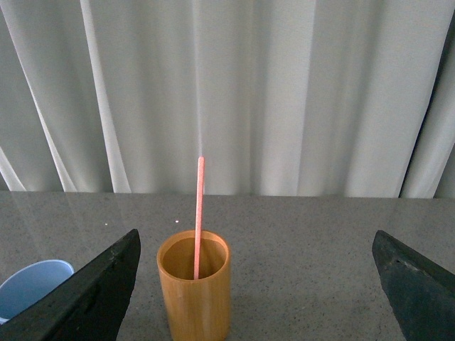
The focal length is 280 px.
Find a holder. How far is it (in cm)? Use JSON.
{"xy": [195, 290], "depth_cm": 28.6}
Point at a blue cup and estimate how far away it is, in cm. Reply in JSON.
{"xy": [32, 288], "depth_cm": 33.5}
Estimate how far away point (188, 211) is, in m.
0.59
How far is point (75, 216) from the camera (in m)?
0.58
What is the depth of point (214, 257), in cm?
35.2
